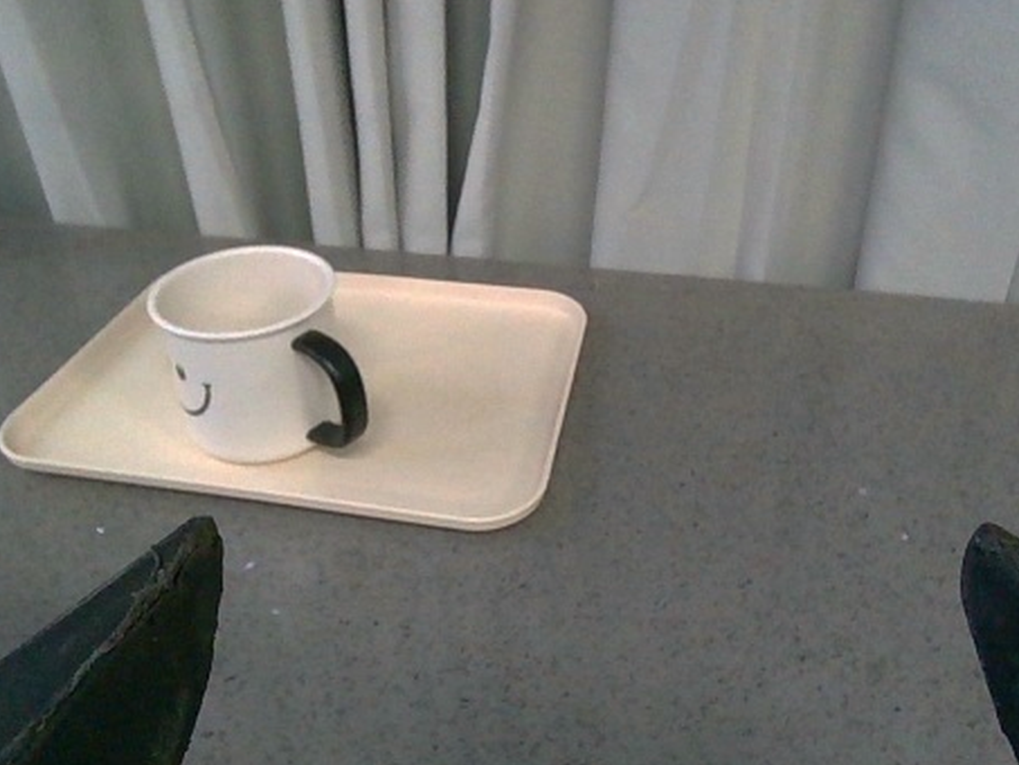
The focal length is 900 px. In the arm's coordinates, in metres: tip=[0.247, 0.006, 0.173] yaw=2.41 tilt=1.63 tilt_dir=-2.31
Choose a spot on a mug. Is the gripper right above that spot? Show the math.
Mug: at (241, 313)
Spot straight below the gripper: below the picture
Offset right in the picture ≈ -0.166 m
Offset up in the picture ≈ 0.376 m
Picture right, in the arm's axes = (cos(yaw), sin(yaw)) = (cos(2.41), sin(2.41)) = (-0.744, 0.668)
Picture up, in the arm's axes = (-sin(yaw), cos(yaw)) = (-0.668, -0.744)
Move = offset right * picture right + offset up * picture up = -0.166 * (-0.744, 0.668) + 0.376 * (-0.668, -0.744) = (-0.128, -0.391) m
New position = tip + move = (0.247, 0.006) + (-0.128, -0.391) = (0.119, -0.385) m
Distance to move = sqrt((-0.128)^2 + (-0.391)^2) = 0.411 m
Lined up (within 0.02 m)? 0.411 >= 0.02, so no
